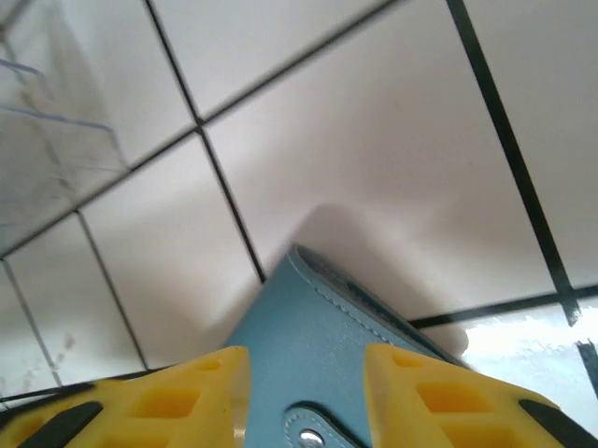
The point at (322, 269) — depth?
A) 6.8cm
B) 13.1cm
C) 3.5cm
B
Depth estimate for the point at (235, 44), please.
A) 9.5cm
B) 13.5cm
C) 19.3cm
B
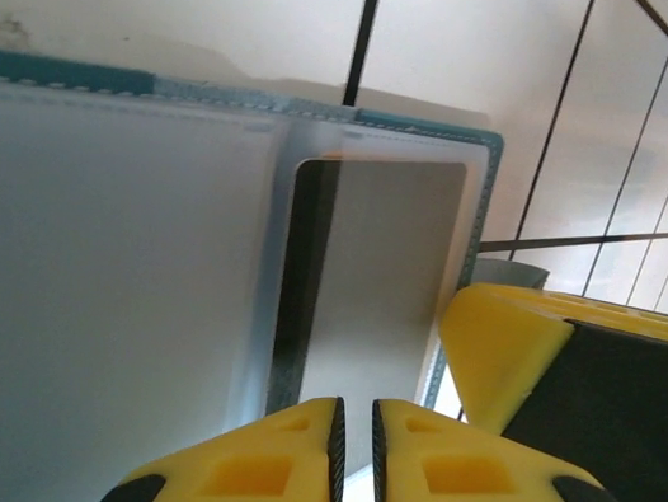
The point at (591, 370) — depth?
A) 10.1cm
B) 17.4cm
A
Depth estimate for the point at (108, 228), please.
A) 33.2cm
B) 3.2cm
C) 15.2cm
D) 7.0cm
D
